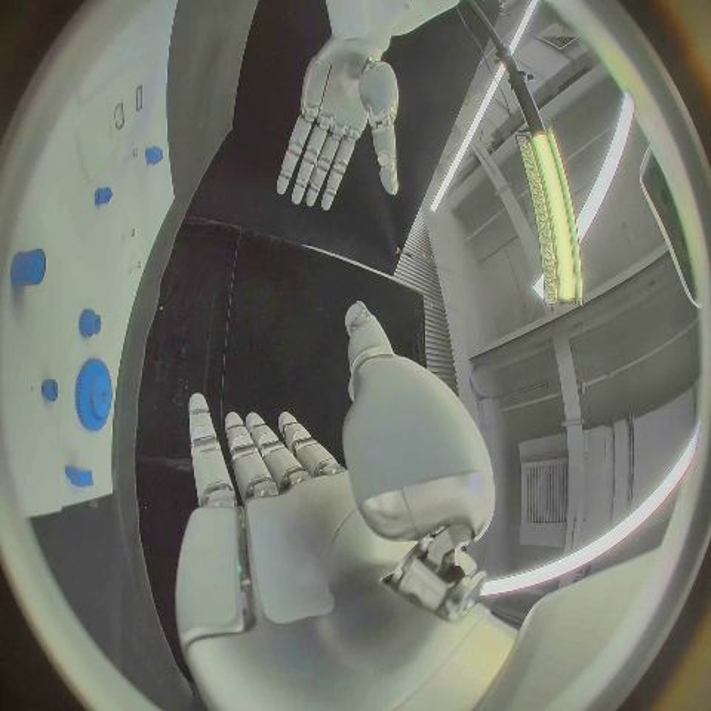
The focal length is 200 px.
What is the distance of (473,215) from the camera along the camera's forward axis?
2.163 m

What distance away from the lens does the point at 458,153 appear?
1.532 meters

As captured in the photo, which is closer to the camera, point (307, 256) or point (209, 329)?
point (209, 329)

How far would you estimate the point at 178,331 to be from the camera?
60.4 cm

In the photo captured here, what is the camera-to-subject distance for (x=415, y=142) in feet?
2.681

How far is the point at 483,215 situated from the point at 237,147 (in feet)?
9.210

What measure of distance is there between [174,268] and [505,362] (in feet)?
8.013

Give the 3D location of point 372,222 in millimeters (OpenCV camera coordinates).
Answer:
(134, -590, 1020)

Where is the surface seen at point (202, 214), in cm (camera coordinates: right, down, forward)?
(-61.0, -47.0, 61.9)

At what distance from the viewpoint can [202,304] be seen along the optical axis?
658 mm

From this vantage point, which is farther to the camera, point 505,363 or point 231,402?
point 505,363

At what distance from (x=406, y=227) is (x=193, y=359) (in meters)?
1.266

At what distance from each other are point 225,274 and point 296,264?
1.012 ft

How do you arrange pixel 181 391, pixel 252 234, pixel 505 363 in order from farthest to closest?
pixel 505 363
pixel 252 234
pixel 181 391

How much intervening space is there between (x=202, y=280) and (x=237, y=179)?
379 millimetres

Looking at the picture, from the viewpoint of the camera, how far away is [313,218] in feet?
2.852

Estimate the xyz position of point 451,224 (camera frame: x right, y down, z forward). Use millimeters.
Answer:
(1342, -1369, 2205)

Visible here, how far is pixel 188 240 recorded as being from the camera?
60.6 centimetres

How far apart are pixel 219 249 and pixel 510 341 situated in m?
2.194

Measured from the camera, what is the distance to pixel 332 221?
3.016ft

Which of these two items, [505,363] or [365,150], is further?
[505,363]

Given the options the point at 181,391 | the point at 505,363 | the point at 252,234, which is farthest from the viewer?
the point at 505,363

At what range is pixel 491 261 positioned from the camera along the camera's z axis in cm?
213.3
